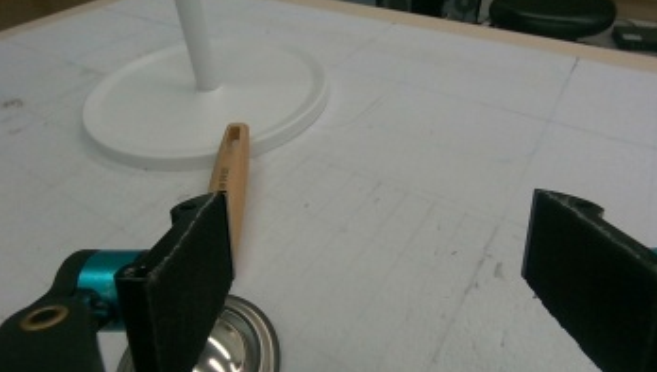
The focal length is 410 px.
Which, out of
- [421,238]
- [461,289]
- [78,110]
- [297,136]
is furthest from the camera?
[78,110]

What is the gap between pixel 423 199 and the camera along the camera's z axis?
26.1cm

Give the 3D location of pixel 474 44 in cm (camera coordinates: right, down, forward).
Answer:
(15.5, -15.0, 43.5)

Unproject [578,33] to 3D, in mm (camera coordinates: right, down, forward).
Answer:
(631, -385, 1028)

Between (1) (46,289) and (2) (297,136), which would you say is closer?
(1) (46,289)

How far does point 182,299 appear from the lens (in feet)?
0.246

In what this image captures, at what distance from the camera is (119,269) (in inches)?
2.72

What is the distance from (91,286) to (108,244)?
0.631 ft

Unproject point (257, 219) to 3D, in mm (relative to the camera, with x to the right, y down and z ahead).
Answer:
(-43, 21, 254)

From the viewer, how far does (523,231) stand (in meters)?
0.237

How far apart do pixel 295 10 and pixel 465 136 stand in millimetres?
331

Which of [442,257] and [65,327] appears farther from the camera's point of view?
[442,257]

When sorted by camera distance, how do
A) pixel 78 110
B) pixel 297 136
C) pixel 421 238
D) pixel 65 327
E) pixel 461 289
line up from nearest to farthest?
pixel 65 327
pixel 461 289
pixel 421 238
pixel 297 136
pixel 78 110

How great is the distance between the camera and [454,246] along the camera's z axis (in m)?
0.231

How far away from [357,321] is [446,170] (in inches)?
5.16

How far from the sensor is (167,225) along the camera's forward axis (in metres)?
0.254

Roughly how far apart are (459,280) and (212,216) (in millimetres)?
160

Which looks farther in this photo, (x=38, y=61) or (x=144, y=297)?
(x=38, y=61)

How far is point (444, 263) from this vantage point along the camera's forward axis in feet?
0.729

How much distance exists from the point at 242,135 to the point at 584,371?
23.2cm

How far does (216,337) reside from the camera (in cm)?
19.1

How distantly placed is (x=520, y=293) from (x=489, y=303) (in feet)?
0.058

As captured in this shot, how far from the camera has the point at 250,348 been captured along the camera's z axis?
187 millimetres
